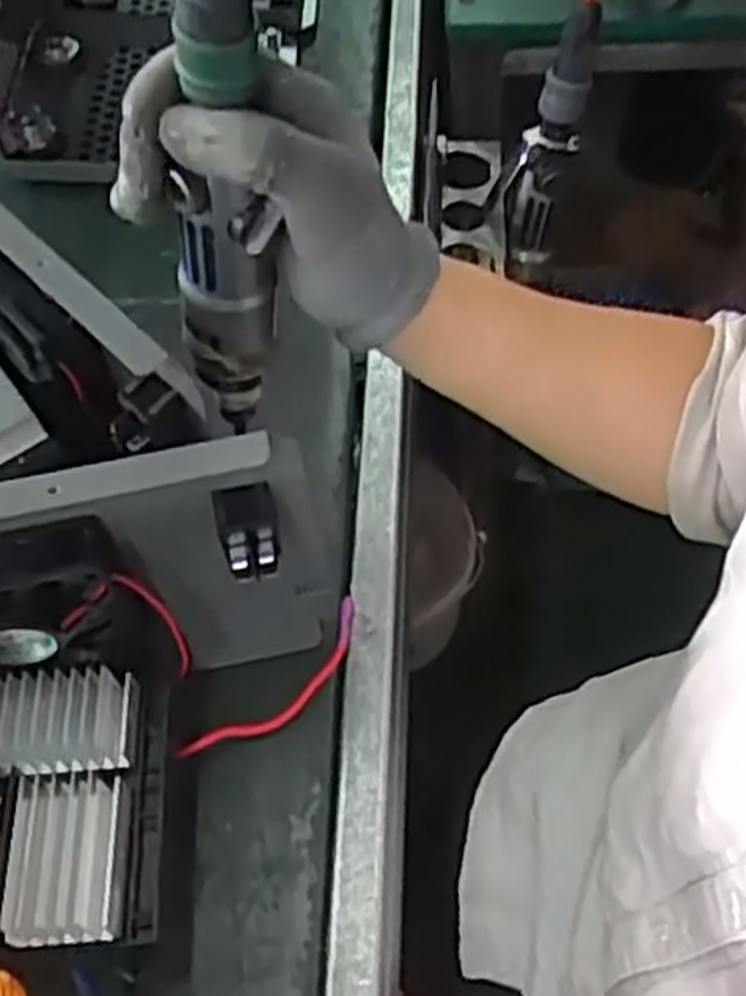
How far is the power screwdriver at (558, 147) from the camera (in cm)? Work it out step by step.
Opposite edges: (595, 2), (512, 261)
Actual size parallel to the image plane ~ 17.4 cm
Size in the image = sqrt((595 - 512)**2 + (261 - 2)**2) = 272 px
Focal length ~ 1080 px
Depth = focal length * actual size / size in the image = 1080 * 17.4 / 272 = 69.1 cm
